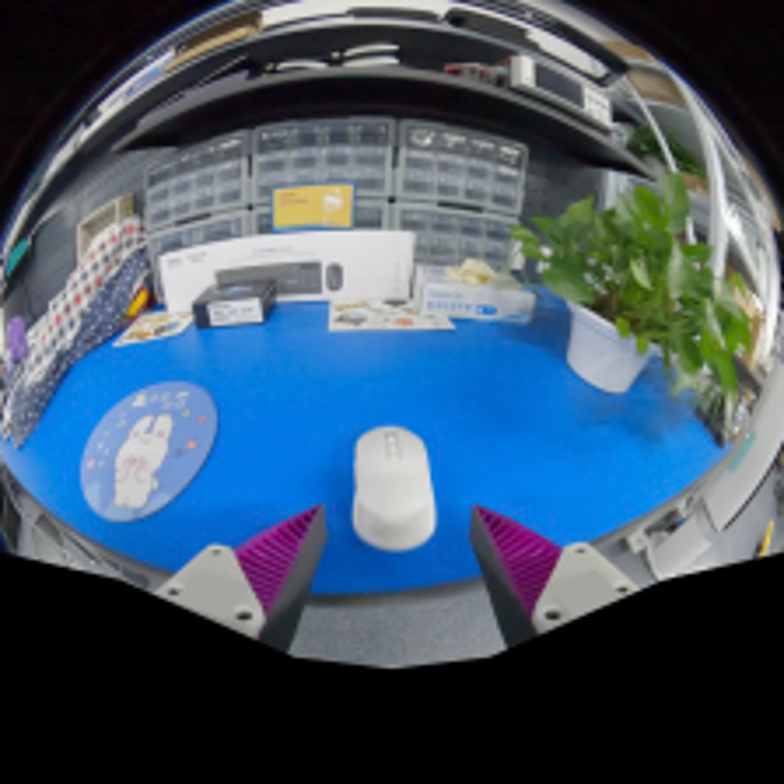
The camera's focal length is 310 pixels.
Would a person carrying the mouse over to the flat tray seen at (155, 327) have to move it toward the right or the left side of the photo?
left

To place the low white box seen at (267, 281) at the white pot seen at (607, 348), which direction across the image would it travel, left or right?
right

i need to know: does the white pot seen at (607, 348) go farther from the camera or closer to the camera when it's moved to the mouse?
closer

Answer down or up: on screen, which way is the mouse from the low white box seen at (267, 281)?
down

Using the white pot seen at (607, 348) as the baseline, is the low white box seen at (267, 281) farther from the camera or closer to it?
farther

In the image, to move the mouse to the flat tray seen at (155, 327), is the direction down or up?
up

